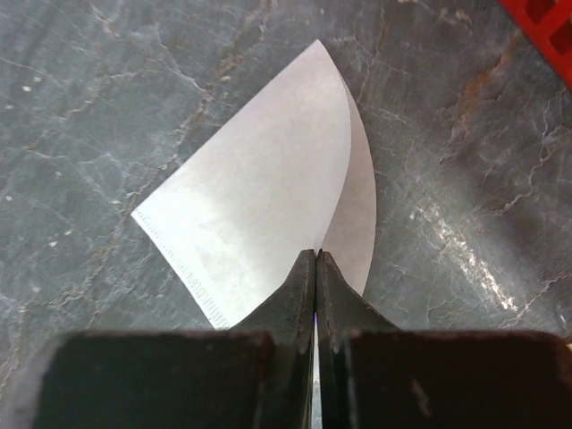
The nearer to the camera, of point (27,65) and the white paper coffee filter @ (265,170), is the white paper coffee filter @ (265,170).
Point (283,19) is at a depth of 0.171 m.
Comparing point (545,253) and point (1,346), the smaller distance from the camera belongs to point (545,253).
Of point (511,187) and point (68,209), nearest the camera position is point (511,187).
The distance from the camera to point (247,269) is 0.179 m.
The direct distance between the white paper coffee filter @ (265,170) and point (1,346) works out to 0.169 m.
